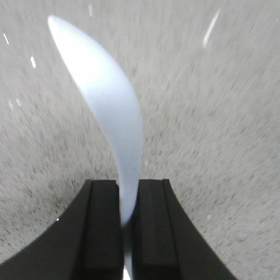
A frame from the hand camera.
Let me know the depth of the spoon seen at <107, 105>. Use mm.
Approx. 98mm.

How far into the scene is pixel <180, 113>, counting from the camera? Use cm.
Approx. 32.2cm.

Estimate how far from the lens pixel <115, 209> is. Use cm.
Approx. 9.5cm.

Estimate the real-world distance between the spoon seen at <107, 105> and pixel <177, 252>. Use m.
Approx. 0.051m.

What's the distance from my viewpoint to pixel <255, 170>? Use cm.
Approx. 31.1cm.

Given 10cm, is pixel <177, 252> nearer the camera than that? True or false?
True.

